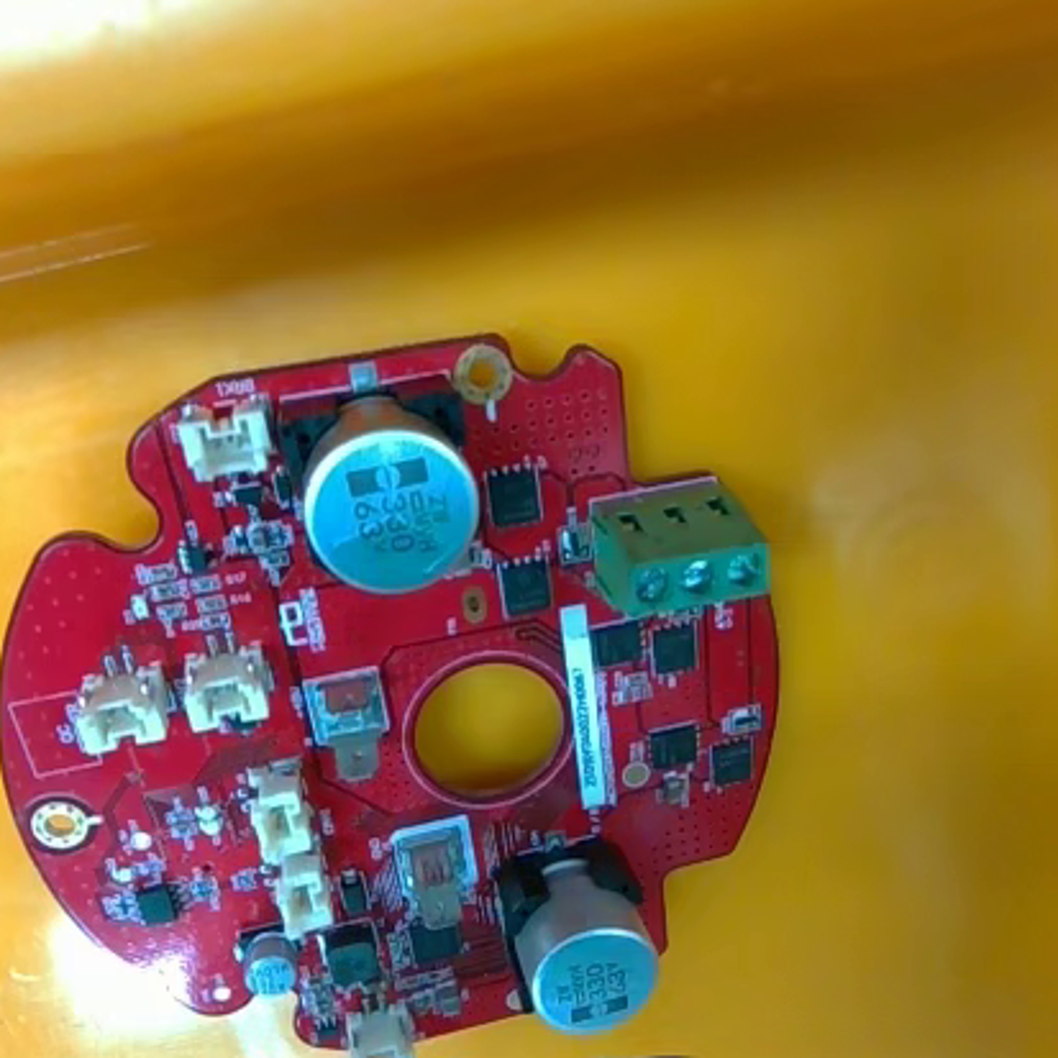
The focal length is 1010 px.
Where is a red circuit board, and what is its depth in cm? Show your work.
Position in the image: (183, 813)
Opposite edges: (4, 758), (775, 634)
Apparent size = √((775 − 4)² + (758 − 634)²) = 781 px
Real size ≈ 9.6 cm
Distance from the camera = focal length × real size / apparent size = 1010 × 9.6 / 781 = 12.4 cm
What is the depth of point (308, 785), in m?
0.12
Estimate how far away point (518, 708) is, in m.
0.13
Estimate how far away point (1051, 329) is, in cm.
11.3
